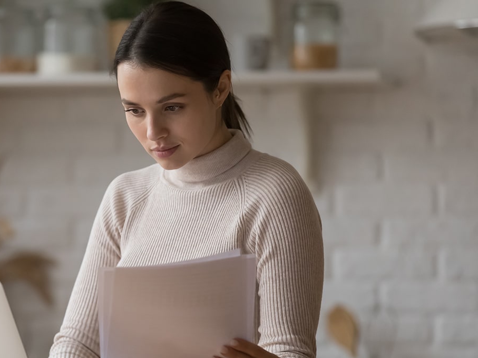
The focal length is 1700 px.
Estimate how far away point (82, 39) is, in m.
4.381
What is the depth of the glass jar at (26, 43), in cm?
442.5
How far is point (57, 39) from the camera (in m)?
4.365
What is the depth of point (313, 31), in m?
4.297
